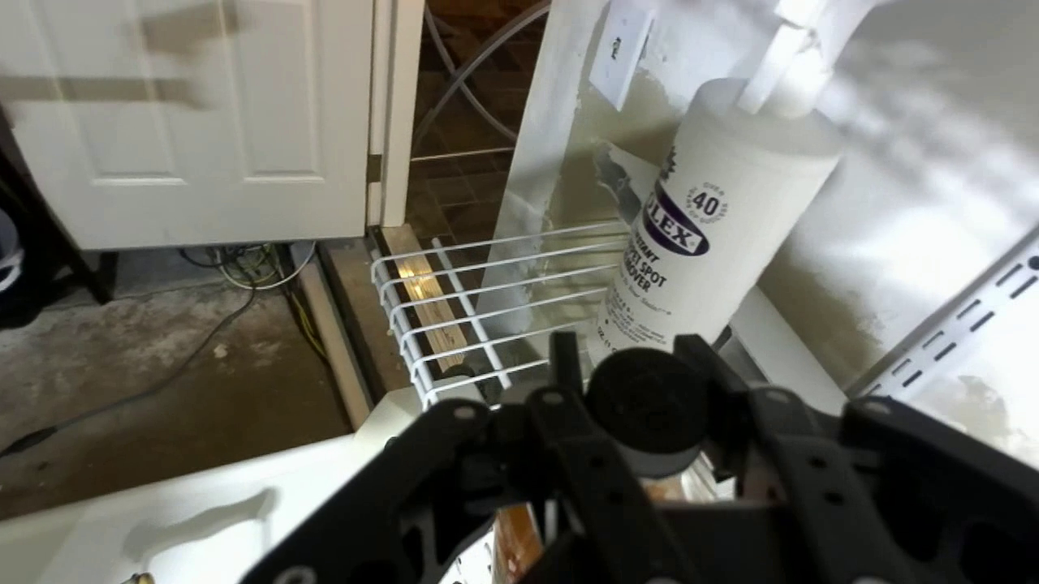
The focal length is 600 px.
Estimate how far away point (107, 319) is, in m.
1.654
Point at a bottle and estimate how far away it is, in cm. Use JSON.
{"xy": [756, 151], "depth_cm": 28.1}
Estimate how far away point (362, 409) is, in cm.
160.2
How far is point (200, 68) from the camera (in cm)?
133.9
